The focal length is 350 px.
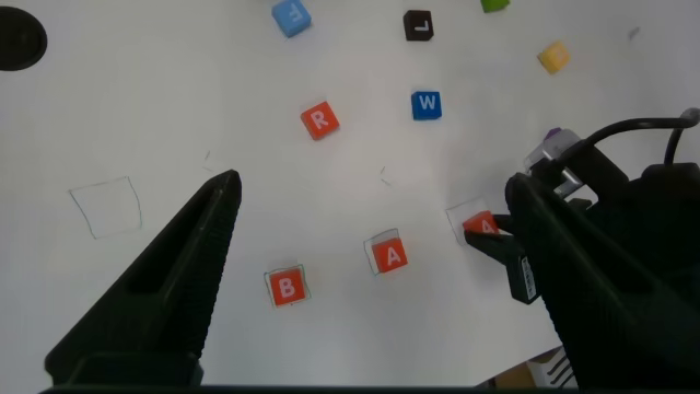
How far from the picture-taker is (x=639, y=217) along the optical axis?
21.7 cm

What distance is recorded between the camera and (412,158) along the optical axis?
40.7cm

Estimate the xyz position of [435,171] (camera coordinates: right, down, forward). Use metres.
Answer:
(0.108, -0.029, 0.414)

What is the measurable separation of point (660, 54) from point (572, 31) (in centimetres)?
16.9

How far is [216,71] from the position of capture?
1.171 ft

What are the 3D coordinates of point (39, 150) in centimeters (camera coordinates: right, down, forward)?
(-27.1, -4.1, 31.2)

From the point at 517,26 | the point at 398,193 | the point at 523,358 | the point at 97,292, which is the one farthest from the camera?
the point at 517,26

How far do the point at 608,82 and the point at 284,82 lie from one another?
46.1 centimetres

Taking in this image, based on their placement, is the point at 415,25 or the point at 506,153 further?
the point at 506,153

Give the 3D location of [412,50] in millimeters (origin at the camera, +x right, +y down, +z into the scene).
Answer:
(82, -172, 418)

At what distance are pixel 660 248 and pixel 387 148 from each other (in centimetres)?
25.2

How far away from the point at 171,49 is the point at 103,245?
0.649 ft

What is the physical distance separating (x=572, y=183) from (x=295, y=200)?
0.804 ft

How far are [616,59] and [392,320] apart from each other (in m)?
0.49

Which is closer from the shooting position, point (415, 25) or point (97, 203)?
point (97, 203)

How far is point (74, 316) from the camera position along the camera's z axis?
309 millimetres

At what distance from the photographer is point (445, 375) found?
398 millimetres

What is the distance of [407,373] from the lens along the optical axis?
1.264 ft

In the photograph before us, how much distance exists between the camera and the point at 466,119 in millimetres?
431

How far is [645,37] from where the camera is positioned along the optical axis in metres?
0.53

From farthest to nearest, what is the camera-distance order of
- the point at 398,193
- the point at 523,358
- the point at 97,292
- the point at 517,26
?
1. the point at 517,26
2. the point at 523,358
3. the point at 398,193
4. the point at 97,292

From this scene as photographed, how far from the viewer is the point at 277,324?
35.3cm

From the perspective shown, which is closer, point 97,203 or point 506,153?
point 97,203
